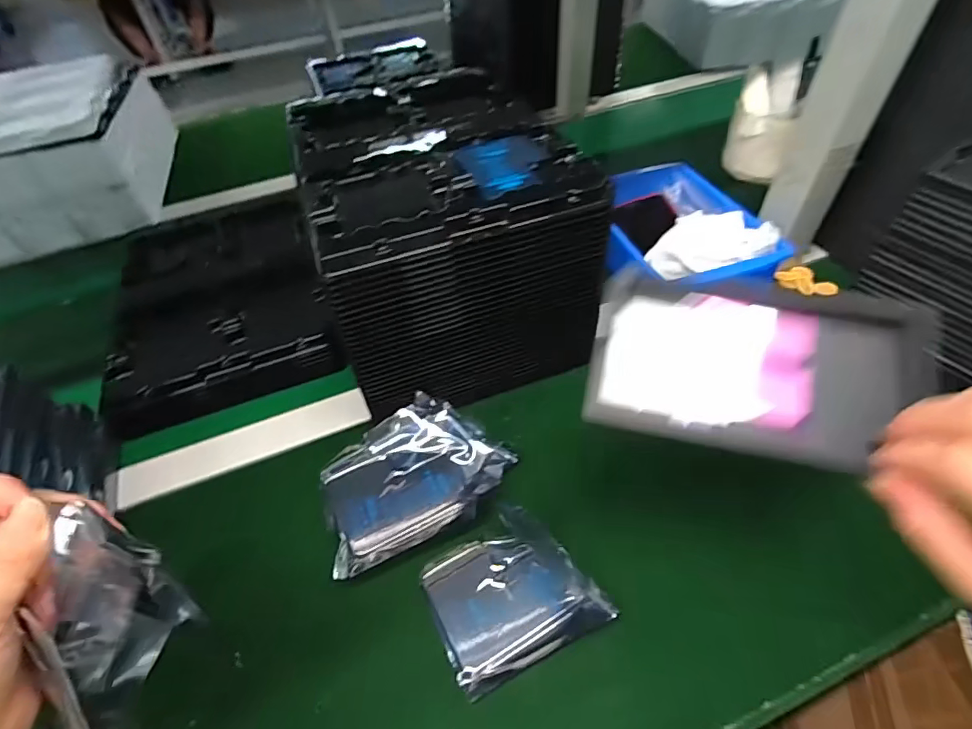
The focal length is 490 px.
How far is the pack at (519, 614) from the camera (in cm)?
33.3
